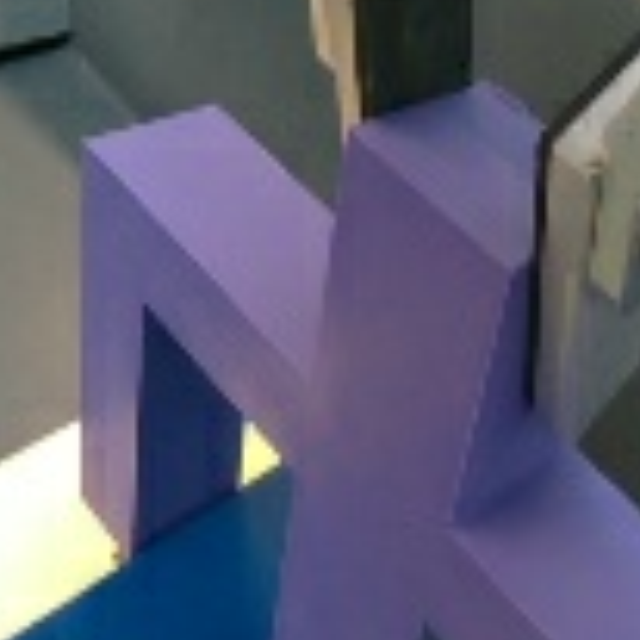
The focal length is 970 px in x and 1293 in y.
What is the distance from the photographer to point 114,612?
200 mm

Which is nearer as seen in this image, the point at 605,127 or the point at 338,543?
the point at 605,127

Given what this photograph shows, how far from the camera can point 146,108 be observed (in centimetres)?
46.8

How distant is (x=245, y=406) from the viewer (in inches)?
6.77

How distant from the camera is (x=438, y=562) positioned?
0.143 meters

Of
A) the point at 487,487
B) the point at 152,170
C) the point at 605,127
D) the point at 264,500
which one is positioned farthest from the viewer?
the point at 264,500

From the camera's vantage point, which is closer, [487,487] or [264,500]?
[487,487]

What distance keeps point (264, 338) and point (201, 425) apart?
2.26 inches

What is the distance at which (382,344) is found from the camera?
142mm

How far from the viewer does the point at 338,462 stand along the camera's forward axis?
0.510ft

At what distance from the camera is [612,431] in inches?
12.30

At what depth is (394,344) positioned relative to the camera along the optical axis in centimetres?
14.0

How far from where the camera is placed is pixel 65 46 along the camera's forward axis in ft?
1.655

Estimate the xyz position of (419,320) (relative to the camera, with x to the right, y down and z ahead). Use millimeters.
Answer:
(14, 0, 135)

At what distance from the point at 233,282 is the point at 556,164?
2.85 inches

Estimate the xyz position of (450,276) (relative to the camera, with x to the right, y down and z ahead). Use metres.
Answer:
(0.017, -0.004, 0.129)

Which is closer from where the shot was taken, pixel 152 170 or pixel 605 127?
pixel 605 127

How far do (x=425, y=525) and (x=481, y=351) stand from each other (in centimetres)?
2.6

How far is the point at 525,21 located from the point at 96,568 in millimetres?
194

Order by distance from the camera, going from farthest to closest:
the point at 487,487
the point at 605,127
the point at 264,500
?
the point at 264,500, the point at 487,487, the point at 605,127

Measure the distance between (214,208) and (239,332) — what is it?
23 millimetres

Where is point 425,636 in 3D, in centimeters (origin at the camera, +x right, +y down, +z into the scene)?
(1.7, 3.8, 15.2)

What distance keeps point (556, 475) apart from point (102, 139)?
9.8cm
